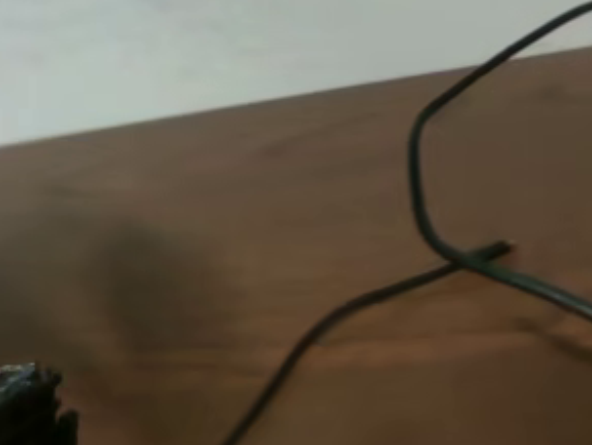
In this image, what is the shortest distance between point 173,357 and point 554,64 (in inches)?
15.65

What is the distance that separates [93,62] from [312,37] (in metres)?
0.207

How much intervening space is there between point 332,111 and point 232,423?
1.062 ft

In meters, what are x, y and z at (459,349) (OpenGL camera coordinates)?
(0.080, -0.062, -0.322)

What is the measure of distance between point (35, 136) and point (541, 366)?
1.828 ft

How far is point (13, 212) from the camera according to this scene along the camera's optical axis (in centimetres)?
57.4

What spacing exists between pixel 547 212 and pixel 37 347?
313mm

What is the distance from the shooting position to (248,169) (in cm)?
53.1

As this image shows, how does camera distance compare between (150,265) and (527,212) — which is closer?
(527,212)

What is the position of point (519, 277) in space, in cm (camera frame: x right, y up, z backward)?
(11.9, -3.0, -34.6)

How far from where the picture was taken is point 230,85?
62.9cm

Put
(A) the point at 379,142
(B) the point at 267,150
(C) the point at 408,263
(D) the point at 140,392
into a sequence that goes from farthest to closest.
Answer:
(B) the point at 267,150
(A) the point at 379,142
(C) the point at 408,263
(D) the point at 140,392

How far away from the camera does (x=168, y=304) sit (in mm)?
415

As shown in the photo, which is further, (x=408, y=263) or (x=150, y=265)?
(x=150, y=265)

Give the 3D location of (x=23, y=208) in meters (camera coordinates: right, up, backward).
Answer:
(-0.221, 0.013, -0.574)

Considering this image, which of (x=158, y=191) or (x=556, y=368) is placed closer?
(x=556, y=368)

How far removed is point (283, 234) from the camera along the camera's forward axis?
443 mm

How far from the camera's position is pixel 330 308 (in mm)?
371

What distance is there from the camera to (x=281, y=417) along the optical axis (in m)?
0.319

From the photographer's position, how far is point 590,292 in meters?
0.327

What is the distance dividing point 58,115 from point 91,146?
2.29 inches

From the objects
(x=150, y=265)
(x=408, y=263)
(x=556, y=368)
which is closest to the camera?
(x=556, y=368)

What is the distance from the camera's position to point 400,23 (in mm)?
573
